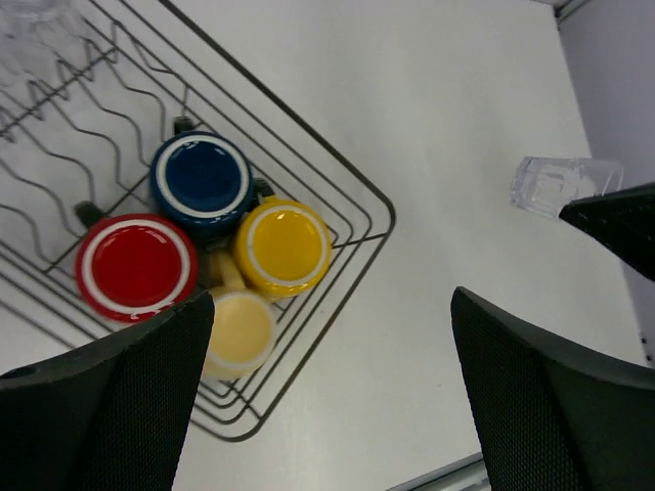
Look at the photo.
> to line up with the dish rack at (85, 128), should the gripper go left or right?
left
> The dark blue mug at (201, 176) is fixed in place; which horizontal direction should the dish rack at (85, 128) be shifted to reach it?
right
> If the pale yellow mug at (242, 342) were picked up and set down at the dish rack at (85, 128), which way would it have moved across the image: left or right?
left
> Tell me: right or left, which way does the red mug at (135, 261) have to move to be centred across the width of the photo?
right
